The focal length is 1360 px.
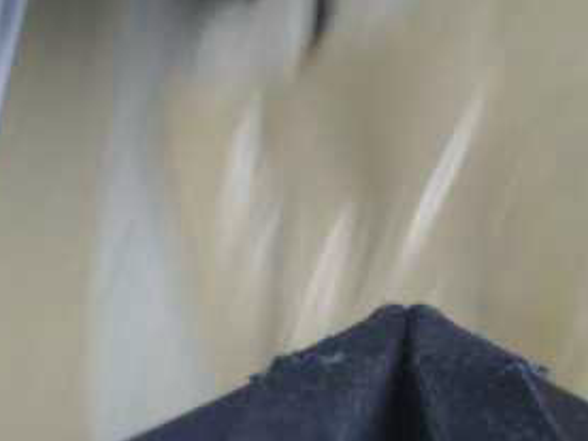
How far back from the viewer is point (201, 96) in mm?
192

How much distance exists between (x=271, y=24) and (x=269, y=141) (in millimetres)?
21

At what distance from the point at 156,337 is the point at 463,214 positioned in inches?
1.65

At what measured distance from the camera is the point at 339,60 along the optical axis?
0.628 feet

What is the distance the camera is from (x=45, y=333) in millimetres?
176

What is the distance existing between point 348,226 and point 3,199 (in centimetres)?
4.9

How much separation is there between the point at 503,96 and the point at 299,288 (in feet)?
0.129

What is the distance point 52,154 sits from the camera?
192 millimetres

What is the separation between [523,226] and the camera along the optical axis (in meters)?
0.170

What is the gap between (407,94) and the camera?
0.186 metres

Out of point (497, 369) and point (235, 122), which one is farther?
point (235, 122)

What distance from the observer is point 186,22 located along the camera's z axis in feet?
0.657

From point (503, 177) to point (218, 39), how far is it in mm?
48

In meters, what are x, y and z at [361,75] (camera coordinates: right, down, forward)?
(0.009, -0.020, 0.189)

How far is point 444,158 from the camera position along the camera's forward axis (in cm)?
17.9

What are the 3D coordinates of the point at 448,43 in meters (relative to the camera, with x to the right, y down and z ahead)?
(0.022, -0.025, 0.190)

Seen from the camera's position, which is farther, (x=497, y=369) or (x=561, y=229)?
(x=561, y=229)

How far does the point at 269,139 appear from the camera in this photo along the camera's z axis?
186 millimetres

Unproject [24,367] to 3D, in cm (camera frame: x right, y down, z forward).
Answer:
(-3.4, 1.9, 17.4)
